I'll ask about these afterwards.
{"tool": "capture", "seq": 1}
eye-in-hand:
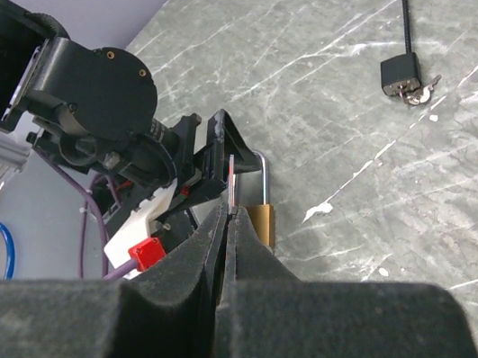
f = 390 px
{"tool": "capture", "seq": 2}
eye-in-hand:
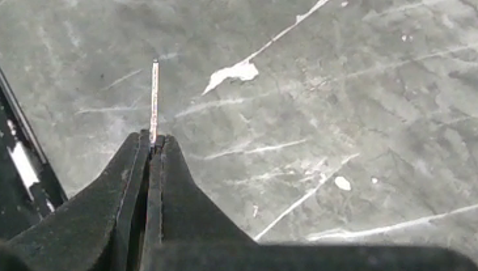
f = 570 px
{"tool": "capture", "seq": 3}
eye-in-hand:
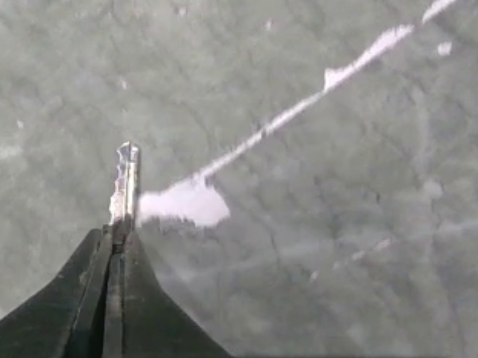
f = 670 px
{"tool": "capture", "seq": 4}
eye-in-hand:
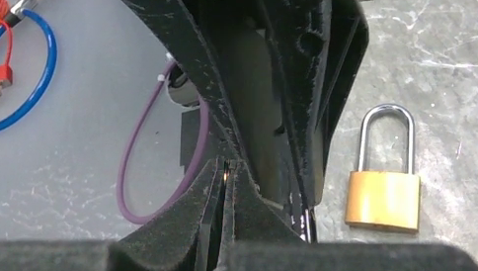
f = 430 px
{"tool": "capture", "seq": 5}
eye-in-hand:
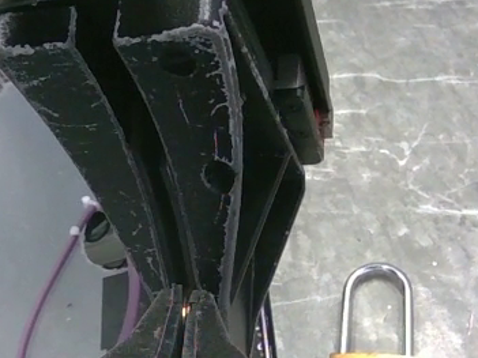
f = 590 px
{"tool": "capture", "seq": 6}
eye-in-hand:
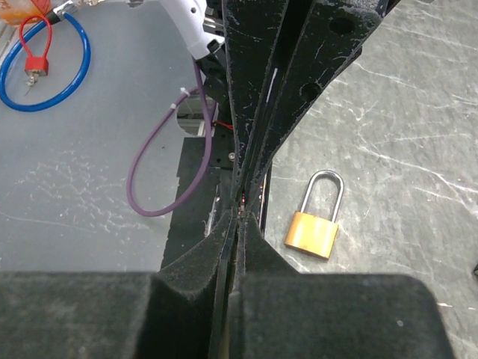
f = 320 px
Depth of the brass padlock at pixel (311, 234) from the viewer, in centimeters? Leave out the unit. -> 38.9
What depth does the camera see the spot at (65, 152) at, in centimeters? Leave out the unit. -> 52.1
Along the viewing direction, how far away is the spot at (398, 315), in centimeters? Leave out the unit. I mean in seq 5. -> 39.4
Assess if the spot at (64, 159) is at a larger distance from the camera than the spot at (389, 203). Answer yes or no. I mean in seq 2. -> yes
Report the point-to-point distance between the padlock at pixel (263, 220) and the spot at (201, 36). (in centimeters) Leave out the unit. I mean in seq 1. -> 34.9
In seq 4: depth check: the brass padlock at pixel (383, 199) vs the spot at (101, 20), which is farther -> spot at (101, 20)
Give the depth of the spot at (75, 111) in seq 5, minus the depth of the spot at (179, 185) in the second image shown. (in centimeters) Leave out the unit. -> 2.9
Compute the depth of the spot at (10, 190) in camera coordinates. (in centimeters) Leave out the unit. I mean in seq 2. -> 34.1
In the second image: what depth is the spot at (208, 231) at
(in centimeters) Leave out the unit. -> 8.5
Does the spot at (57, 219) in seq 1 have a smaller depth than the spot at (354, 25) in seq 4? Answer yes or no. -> no
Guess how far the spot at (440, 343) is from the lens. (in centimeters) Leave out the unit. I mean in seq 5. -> 37.5
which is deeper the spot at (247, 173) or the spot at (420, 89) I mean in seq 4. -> spot at (420, 89)
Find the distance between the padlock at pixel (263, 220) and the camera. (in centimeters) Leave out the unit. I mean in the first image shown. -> 36.4
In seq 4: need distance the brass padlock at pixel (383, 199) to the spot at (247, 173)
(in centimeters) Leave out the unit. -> 24.7
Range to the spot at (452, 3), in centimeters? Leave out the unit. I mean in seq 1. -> 36.6
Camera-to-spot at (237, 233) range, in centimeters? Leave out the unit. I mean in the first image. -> 11.0
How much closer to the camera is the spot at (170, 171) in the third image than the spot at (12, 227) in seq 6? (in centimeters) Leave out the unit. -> 32.7
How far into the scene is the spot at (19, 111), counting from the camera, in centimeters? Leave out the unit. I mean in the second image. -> 35.2
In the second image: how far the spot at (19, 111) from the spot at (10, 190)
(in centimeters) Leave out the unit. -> 5.0
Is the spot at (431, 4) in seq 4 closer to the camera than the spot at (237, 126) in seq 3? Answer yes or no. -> no
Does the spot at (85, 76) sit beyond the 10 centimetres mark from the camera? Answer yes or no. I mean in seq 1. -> yes
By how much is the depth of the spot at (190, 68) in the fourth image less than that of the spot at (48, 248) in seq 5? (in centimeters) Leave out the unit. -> 36.8
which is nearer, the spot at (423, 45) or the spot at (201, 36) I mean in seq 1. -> spot at (423, 45)
